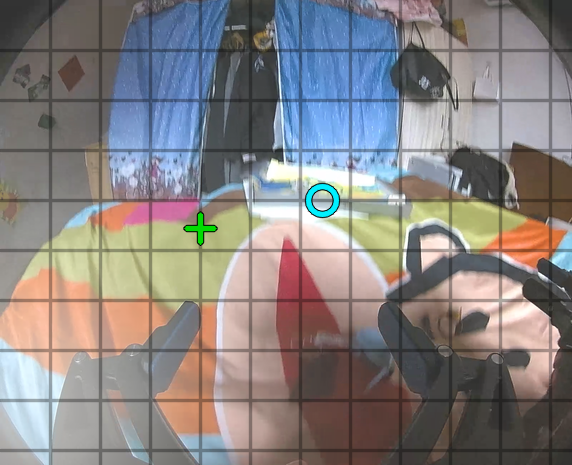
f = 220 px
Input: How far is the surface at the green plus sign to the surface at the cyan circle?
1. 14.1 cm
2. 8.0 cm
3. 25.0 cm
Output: 3
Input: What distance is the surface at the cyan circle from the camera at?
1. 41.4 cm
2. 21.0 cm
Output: 1
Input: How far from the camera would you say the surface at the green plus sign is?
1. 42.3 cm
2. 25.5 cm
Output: 1
